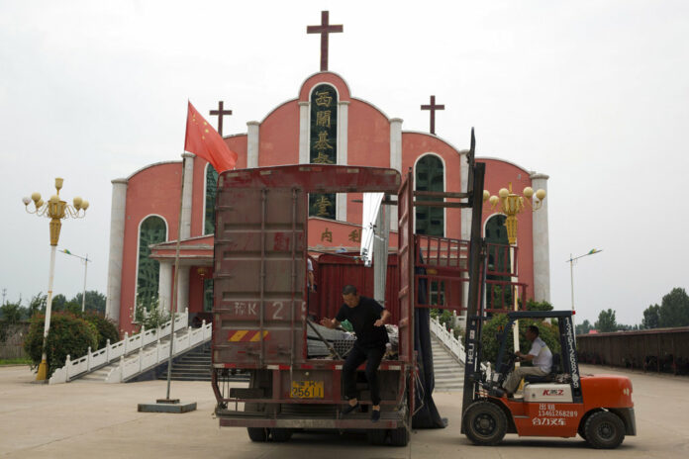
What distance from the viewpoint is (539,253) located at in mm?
38469

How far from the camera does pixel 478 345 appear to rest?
10.7 meters

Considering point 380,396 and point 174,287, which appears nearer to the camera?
point 380,396

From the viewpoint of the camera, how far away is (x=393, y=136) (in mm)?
39125

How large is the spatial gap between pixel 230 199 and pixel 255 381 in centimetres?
226

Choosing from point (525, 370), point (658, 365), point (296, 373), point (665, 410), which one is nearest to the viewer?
point (296, 373)

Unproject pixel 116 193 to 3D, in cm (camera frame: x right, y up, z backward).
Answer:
(-1363, 216, -4050)

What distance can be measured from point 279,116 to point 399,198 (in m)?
31.9

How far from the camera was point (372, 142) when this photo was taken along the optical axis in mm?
39156

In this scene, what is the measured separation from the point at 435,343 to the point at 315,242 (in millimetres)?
7678

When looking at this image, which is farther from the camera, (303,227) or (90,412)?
(90,412)

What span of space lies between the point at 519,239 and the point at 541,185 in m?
3.39

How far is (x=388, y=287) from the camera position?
42.0 feet

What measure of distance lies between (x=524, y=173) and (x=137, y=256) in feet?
75.7

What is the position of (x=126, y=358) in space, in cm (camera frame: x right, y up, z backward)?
(-878, -520, -2728)

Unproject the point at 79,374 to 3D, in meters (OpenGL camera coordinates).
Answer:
(-9.54, -5.22, -24.42)

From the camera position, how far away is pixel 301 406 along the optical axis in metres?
8.14

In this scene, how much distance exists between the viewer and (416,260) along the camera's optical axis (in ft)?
37.1

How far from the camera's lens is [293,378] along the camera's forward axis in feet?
25.6

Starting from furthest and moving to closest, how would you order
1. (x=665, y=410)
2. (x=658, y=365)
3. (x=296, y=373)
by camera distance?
(x=658, y=365) → (x=665, y=410) → (x=296, y=373)

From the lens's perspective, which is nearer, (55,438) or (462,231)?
(55,438)

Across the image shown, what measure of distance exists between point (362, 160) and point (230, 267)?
102ft

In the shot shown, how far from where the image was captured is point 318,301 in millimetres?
12734
